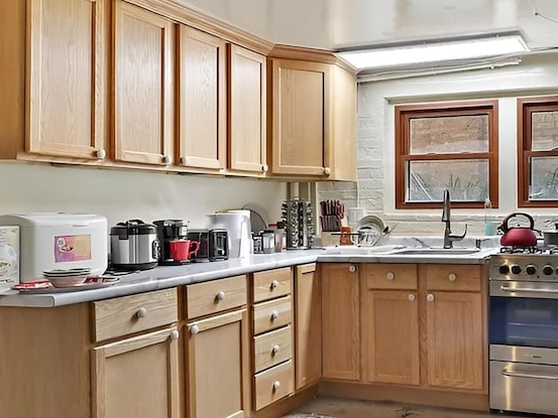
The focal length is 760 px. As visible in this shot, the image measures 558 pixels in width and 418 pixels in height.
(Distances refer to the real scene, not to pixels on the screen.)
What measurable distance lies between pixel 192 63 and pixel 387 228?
2.08 metres

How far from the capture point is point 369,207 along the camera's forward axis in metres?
5.40

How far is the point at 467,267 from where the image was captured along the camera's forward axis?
4.17 metres

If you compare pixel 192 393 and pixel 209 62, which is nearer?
pixel 192 393

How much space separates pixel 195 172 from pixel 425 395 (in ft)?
6.06

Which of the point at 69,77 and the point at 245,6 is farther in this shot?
the point at 245,6

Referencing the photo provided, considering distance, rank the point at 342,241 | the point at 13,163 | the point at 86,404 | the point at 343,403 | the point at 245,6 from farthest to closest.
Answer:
the point at 342,241
the point at 343,403
the point at 245,6
the point at 13,163
the point at 86,404

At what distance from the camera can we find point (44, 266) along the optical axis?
2794 millimetres

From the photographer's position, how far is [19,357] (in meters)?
2.65

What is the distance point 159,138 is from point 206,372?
1.13 metres

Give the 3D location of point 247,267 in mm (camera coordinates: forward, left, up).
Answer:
(3638, 151, -282)

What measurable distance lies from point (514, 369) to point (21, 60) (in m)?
2.95

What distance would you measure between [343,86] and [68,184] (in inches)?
90.2

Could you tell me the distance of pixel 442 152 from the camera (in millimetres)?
5244

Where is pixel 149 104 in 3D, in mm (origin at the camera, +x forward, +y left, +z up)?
(3540, 607, 493)

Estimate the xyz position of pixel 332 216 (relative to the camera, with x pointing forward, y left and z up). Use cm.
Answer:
(527, -37, -5)

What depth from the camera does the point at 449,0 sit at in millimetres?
3634

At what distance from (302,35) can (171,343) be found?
2.12 m

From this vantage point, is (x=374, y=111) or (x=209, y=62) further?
(x=374, y=111)

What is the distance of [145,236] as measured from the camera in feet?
11.3

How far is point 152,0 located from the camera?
3501mm

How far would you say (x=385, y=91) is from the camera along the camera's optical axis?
17.5ft

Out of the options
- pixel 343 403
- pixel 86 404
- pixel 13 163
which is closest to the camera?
pixel 86 404
